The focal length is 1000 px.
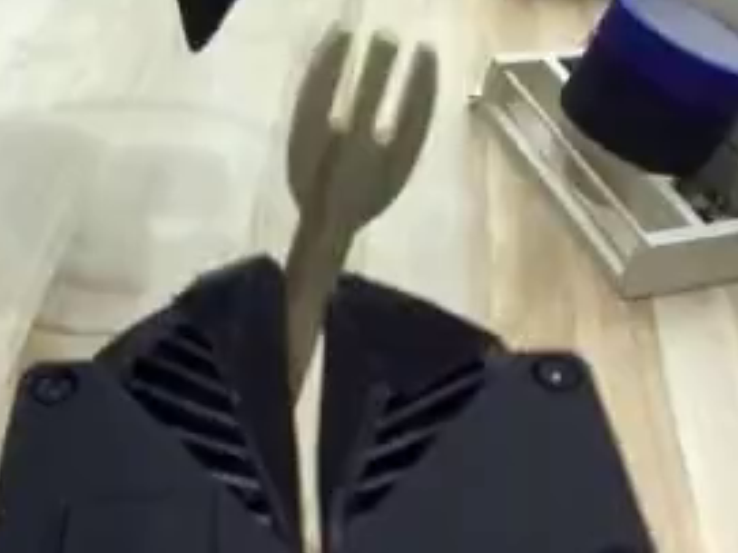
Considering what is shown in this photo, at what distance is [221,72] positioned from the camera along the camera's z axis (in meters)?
0.645

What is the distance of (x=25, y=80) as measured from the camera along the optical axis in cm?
60.0

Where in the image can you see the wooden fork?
(344, 156)

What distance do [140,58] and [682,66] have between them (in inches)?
13.15

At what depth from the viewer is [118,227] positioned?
20.67 inches

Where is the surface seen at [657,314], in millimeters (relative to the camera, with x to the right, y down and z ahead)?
(156, 20, 557)

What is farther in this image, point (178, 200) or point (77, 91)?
point (77, 91)

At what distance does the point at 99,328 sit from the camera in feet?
1.558

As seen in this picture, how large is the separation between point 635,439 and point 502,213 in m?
0.162

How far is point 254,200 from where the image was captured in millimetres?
562

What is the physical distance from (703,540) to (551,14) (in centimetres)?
45.5

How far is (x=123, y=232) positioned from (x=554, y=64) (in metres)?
0.299

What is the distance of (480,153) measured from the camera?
0.633 m

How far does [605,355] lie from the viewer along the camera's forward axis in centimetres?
52.7

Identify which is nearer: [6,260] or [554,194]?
[6,260]

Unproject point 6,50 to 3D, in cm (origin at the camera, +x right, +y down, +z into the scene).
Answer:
(-23.2, -14.5, 61.7)

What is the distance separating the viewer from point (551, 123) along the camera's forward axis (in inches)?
24.13

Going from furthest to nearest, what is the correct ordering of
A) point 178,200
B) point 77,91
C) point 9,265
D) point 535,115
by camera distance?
point 535,115 > point 77,91 > point 178,200 > point 9,265
